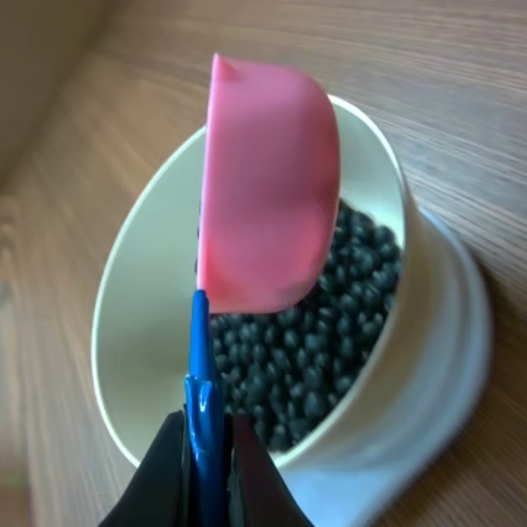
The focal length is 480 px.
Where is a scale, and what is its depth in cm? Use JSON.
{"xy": [417, 426], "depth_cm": 19.0}
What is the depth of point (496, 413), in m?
0.19
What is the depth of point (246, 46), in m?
0.44
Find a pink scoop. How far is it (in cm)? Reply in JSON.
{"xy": [271, 133], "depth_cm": 12.6}
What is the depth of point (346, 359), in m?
0.20
